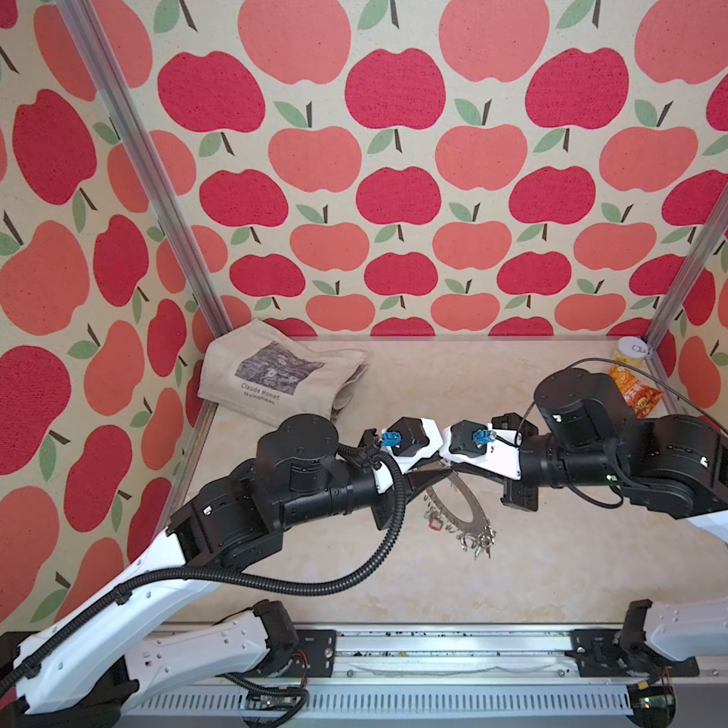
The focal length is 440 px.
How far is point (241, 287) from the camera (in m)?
1.157
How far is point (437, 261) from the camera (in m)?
1.112
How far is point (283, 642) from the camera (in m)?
0.650
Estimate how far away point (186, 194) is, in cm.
96.9
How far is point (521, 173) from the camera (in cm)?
94.8
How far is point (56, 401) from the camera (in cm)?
67.9
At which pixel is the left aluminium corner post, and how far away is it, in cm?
(139, 142), 86.0 cm
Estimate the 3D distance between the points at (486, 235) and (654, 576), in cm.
79.4
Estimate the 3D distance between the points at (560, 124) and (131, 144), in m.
0.836
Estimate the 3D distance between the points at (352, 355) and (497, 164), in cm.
56.1
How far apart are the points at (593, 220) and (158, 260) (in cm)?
97.0
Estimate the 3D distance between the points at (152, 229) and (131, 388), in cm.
35.3
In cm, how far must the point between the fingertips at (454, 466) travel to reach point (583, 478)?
17.2
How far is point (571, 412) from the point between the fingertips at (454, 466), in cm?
21.1
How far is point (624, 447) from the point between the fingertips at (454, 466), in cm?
22.3
